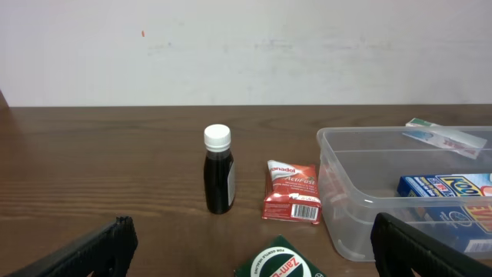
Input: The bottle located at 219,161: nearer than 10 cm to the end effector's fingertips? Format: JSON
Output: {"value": false}
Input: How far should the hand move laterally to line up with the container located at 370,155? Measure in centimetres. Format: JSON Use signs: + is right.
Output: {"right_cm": 15.5}
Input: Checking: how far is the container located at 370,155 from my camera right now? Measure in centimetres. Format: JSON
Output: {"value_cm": 31.3}
